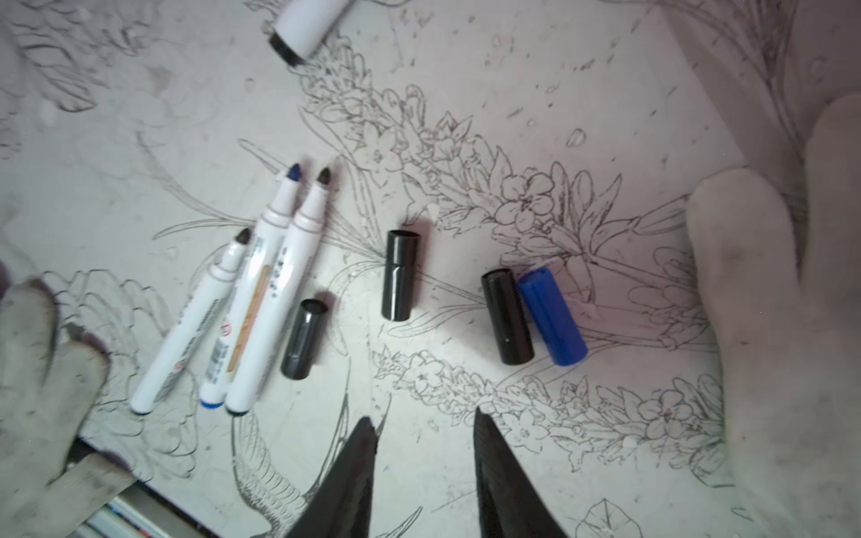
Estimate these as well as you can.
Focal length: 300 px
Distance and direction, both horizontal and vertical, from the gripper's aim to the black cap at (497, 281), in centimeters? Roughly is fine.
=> Right 3 centimetres, then up 3 centimetres
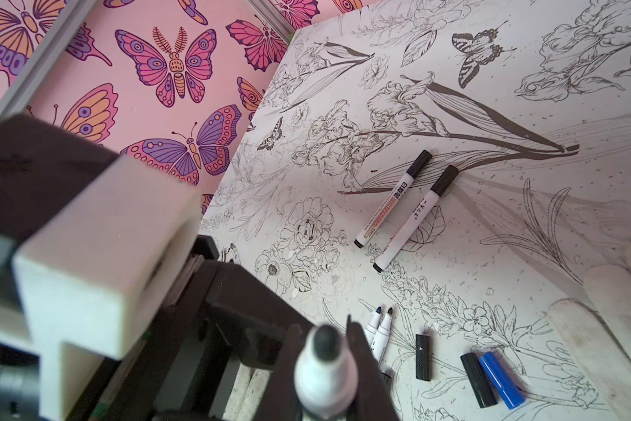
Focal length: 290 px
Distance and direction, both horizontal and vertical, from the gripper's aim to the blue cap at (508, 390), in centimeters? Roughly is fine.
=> Right 14 centimetres, then down 14 centimetres
